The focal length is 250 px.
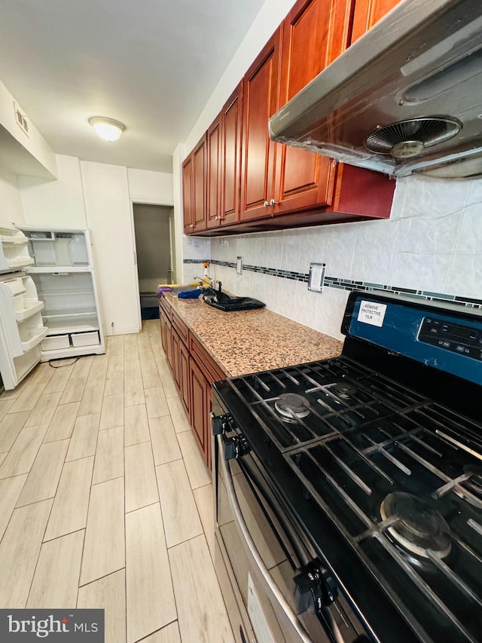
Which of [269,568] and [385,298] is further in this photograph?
[385,298]

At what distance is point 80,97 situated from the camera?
204 cm

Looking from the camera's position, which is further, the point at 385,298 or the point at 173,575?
the point at 173,575

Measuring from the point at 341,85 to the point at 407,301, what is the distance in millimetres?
605

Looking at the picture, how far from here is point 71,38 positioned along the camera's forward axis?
1.48m

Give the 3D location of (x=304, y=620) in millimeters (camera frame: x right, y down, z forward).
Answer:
(103, 483, 409)

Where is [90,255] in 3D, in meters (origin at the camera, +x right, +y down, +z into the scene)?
(-1.81, -0.79, 3.04)

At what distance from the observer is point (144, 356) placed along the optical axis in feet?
10.6

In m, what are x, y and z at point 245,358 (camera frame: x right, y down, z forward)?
(0.02, 0.16, 1.07)

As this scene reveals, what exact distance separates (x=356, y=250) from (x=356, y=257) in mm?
30

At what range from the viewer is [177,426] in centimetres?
196

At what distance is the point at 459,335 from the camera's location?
67 cm

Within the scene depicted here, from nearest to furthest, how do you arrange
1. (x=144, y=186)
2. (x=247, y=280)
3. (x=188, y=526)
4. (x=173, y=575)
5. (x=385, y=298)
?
(x=385, y=298)
(x=173, y=575)
(x=188, y=526)
(x=247, y=280)
(x=144, y=186)

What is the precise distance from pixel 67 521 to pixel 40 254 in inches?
119

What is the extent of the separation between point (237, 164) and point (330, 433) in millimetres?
1472

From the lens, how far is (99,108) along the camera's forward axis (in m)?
2.18

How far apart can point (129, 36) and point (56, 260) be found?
8.47 ft

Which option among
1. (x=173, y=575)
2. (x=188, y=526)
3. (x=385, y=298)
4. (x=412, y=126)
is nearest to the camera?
(x=412, y=126)

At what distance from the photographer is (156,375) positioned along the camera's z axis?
2.74m

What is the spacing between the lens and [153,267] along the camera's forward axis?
526cm

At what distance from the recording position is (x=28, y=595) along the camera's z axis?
986 mm

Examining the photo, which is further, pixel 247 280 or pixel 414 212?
pixel 247 280

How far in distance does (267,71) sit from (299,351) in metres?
1.26
